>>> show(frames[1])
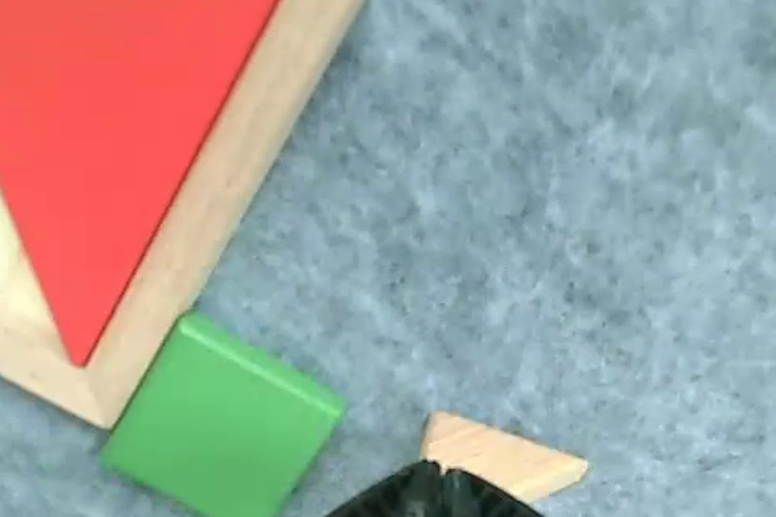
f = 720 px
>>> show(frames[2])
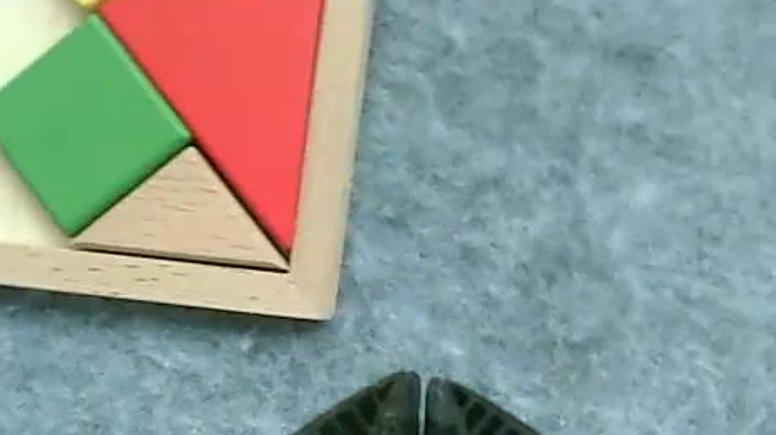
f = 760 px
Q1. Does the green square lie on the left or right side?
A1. Left.

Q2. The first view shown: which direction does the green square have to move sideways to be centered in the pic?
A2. Right.

